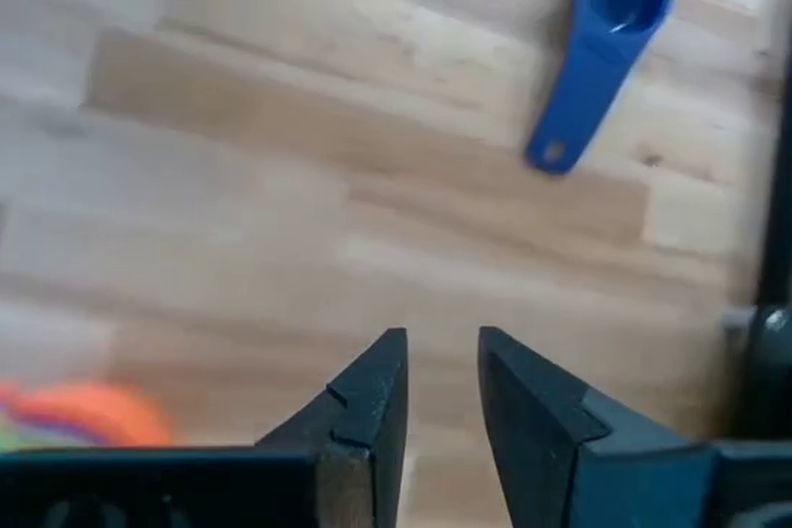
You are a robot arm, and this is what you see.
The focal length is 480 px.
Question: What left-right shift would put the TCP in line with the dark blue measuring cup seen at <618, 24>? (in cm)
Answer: 10.5 to the right

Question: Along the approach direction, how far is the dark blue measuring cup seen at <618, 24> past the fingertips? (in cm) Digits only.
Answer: 18.9

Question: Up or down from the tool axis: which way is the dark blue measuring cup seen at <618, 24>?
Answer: up

